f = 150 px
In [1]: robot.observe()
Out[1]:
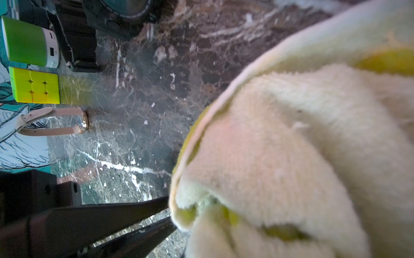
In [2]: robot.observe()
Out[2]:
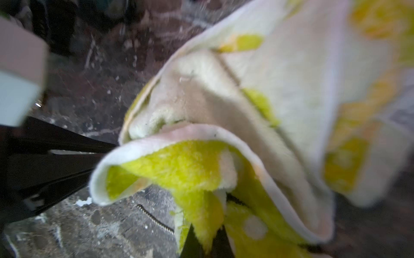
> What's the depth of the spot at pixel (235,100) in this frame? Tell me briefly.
The depth is 93 millimeters.
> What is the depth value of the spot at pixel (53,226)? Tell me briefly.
201 millimeters, roughly.
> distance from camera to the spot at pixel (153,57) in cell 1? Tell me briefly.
The spot at pixel (153,57) in cell 1 sits about 124 millimeters away.
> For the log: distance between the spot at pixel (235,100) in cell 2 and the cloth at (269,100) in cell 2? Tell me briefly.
That's roughly 20 millimeters.
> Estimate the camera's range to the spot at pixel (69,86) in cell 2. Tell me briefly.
It's roughly 213 millimeters from the lens.
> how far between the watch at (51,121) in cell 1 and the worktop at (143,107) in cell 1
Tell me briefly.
Best guess: 391 millimeters.
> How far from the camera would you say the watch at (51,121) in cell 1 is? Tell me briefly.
About 361 millimeters.
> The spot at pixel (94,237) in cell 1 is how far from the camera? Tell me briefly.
71 millimeters, roughly.
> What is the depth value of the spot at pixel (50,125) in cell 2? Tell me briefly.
Roughly 108 millimeters.
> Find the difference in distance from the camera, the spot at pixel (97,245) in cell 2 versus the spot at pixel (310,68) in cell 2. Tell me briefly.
Around 99 millimeters deeper.
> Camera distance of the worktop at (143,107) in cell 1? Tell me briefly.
Its depth is about 140 millimeters.
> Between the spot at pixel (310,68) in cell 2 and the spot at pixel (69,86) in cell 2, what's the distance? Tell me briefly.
They're about 291 millimeters apart.
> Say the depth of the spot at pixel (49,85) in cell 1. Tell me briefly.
The depth is 278 millimeters.
